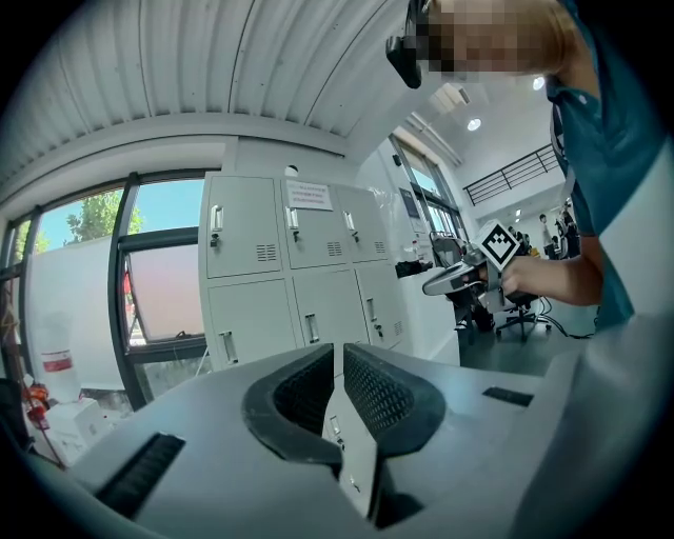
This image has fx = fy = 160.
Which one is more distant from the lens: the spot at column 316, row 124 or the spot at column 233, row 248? spot at column 316, row 124
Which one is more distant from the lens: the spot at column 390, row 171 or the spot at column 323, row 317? spot at column 390, row 171
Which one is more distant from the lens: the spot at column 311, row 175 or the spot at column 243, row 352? spot at column 311, row 175
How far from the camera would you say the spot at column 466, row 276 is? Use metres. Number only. 0.245
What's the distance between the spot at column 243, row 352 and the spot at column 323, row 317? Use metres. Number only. 0.321
